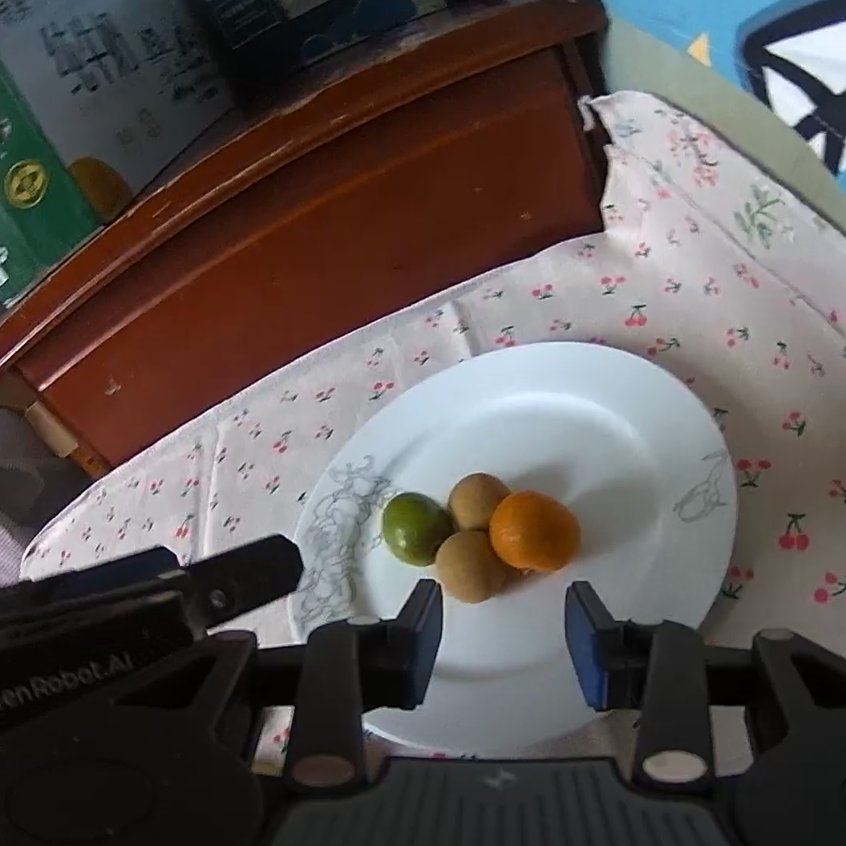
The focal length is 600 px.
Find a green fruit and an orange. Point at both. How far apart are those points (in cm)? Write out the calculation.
Green fruit: at (416, 528), depth ≈ 24.5 cm
Orange: at (534, 530), depth ≈ 21.7 cm
Difference across the image ≈ 4.7 cm
Depth difference = 24.5 − 21.7 = 2.8 cm
Distance = √(difference across the image² + depth difference²) = √(4.7² + 2.8²) = 5.5 cm
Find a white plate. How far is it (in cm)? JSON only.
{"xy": [546, 412], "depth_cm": 29.2}
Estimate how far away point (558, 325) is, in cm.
33.7
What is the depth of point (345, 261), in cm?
35.7
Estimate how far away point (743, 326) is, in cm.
27.2
